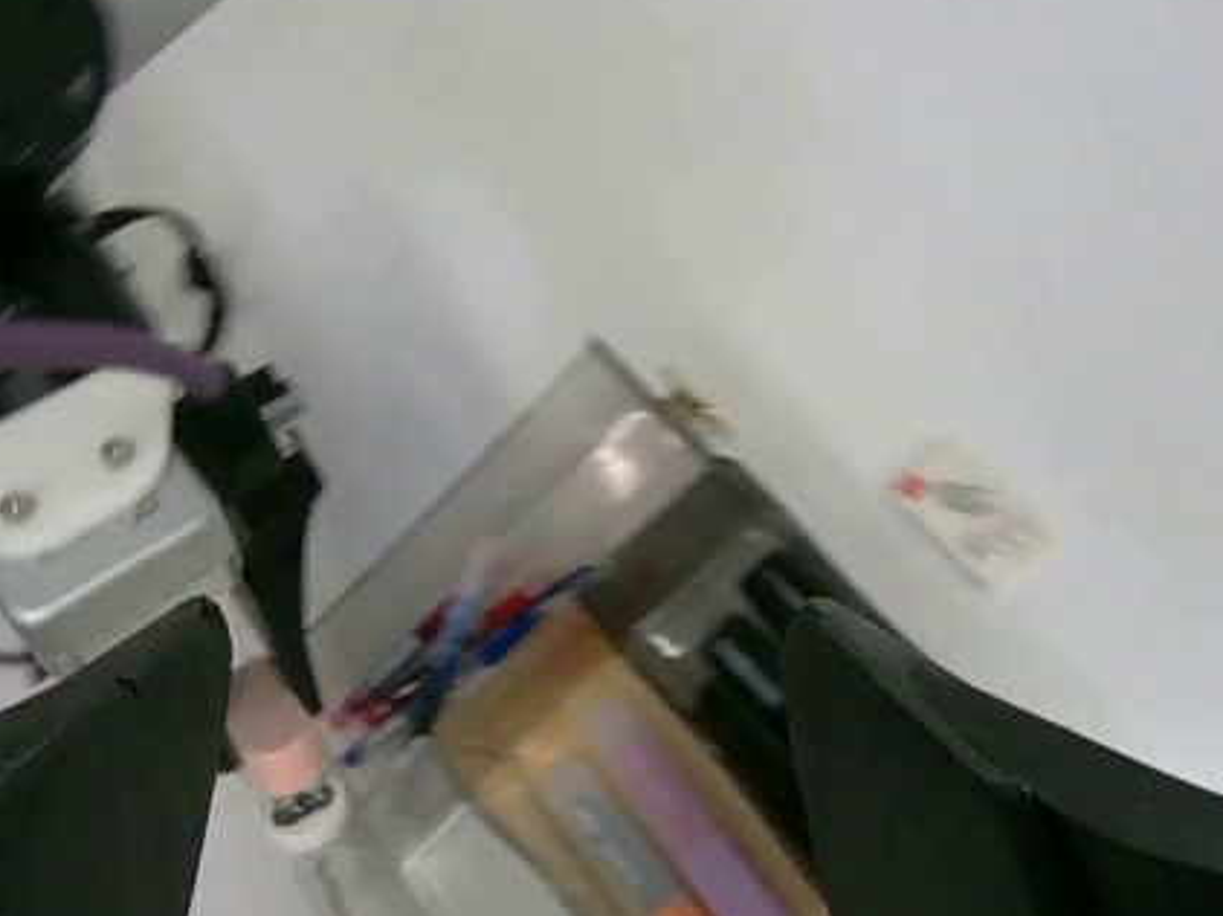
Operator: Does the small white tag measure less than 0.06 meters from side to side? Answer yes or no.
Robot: Yes
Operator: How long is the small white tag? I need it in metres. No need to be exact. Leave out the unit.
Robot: 0.06
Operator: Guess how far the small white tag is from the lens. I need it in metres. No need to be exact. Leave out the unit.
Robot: 0.44
